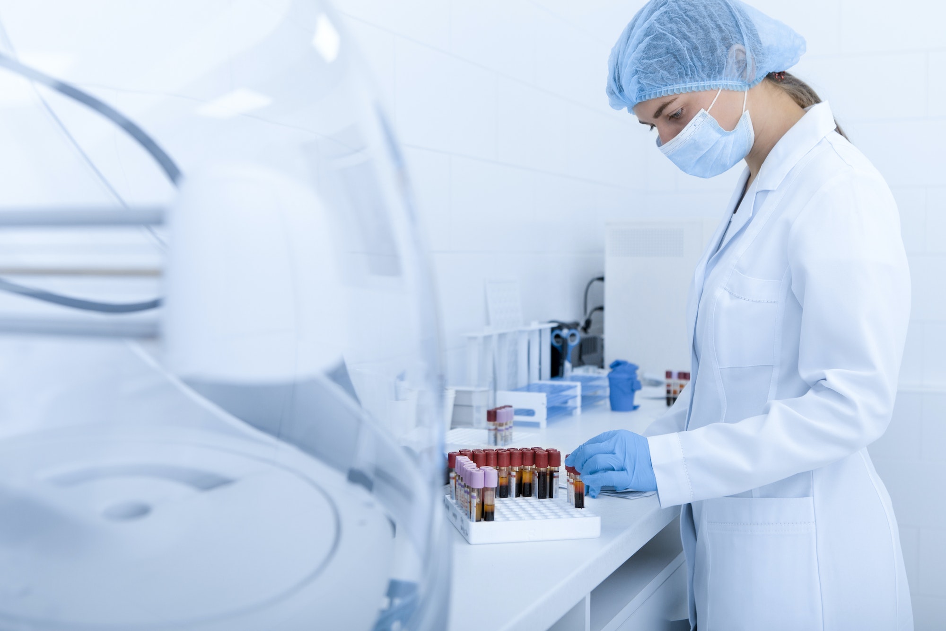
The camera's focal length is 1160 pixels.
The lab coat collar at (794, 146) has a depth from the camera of 1726mm.
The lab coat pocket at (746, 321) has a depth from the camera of 1676mm.
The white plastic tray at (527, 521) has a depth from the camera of 1573mm.
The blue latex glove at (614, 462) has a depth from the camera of 1634mm.
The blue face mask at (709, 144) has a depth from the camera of 1779mm.
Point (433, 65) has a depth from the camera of 2360mm.
